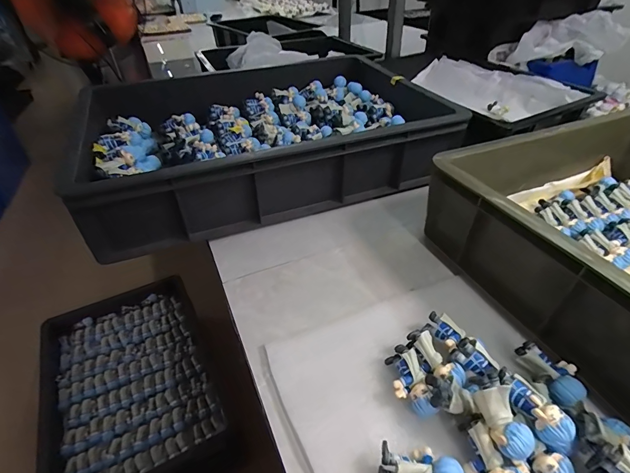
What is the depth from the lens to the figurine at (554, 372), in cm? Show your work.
Edges: (524, 342), (582, 402)
Physical size parallel to the image plane ≈ 7.8 cm
Apparent size = sqrt((582 - 524)^2 + (402 - 342)^2) = 83 px
Focal length ≈ 360 px
Depth = focal length * physical size / apparent size = 360 * 7.8 / 83 = 33.8 cm
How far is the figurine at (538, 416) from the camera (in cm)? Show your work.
Edges: (499, 372), (575, 440)
Physical size parallel to the image plane ≈ 8.1 cm
Apparent size = sqrt((575 - 499)^2 + (440 - 372)^2) = 102 px
Depth = focal length * physical size / apparent size = 360 * 8.1 / 102 = 28.6 cm
